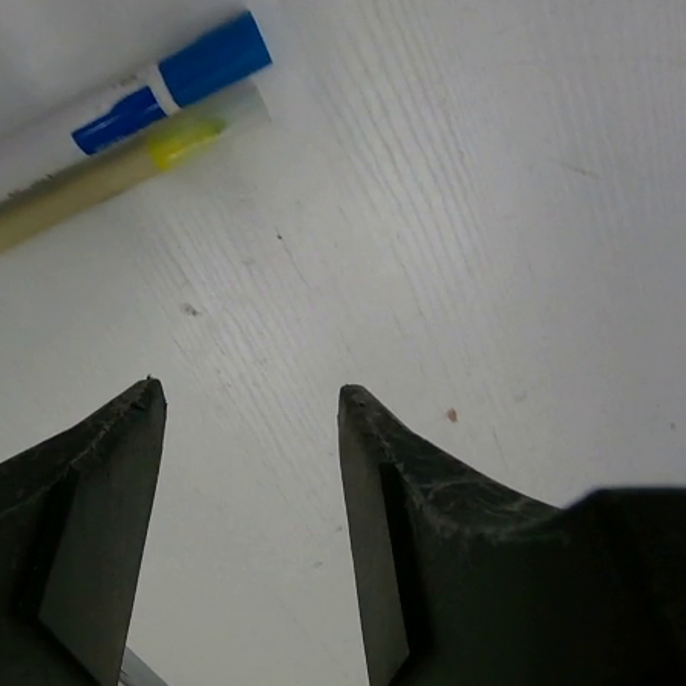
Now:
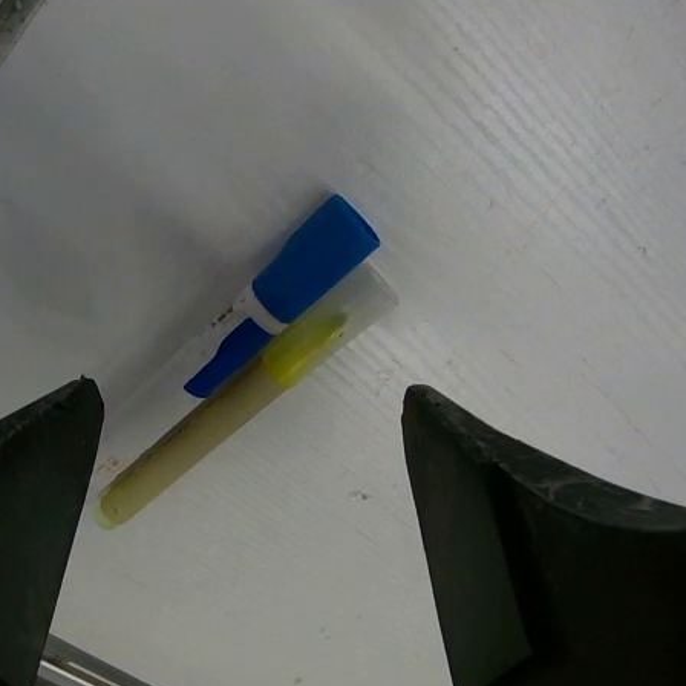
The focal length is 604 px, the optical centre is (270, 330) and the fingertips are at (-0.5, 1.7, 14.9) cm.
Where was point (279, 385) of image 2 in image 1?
[156, 166]
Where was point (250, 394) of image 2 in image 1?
[128, 166]
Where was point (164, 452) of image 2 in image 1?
[35, 201]
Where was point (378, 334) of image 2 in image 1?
[249, 147]
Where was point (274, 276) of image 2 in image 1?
[180, 64]
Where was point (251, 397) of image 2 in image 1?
[129, 170]
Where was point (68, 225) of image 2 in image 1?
out of view
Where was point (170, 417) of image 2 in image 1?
[51, 162]
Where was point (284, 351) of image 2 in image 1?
[168, 136]
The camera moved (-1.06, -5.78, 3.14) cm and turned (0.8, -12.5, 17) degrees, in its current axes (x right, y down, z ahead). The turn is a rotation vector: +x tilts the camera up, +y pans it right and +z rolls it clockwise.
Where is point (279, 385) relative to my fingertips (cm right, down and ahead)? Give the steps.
In image 1: (156, 166)
Lens distortion: small
With the camera's turn undone = (156, 166) rotated by (-0.8, 12.5, -17) degrees = (247, 199)
Parallax in y = 199 - 385 = -186 px
Pixels from centre = 199 - 330 = -131 px
Depth = (focal length · move down - pixels from centre · move ahead) / parallax = (604 · (-5.78) - (-131) · 3.14) / (-186) = (-3491.12 - (-411.34)) / (-186) = -3079.78 / (-186) = 16.6 cm
Right of the camera = (x - centre x) · depth / focal length = (279 - 270) · 16.6 / 604 = 0.2 cm
Down from the camera = (y - centre y) · depth / focal length = (385 - 330) · 16.6 / 604 = 1.5 cm
From the fingertips = (right, down, depth) - fingertips = (0.2, 1.5, 16.6) - (-0.5, 1.7, 14.9) = (0.7, -0.2, 1.7) cm
If I closed now, would that point be between the fingertips? maybe
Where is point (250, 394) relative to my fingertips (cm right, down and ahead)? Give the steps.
In image 1: (128, 166)
Lens distortion: small
With the camera's turn undone = (128, 166) rotated by (-0.8, 12.5, -17) degrees = (222, 208)
Parallax in y = 208 - 394 = -186 px
Pixels from centre = 208 - 330 = -122 px
Depth = (focal length · move down - pixels from centre · move ahead) / parallax = (604 · (-5.78) - (-122) · 3.14) / (-186) = (-3491.12 - (-383.08)) / (-186) = -3108.04 / (-186) = 16.7 cm
Right of the camera = (x - centre x) · depth / focal length = (250 - 270) · 16.7 / 604 = -0.6 cm
Down from the camera = (y - centre y) · depth / focal length = (394 - 330) · 16.7 / 604 = 1.8 cm
From the fingertips = (right, down, depth) - fingertips = (-0.6, 1.8, 16.7) - (-0.5, 1.7, 14.9) = (-0.1, 0.1, 1.8) cm
If I closed now, would that point be between the fingertips? maybe
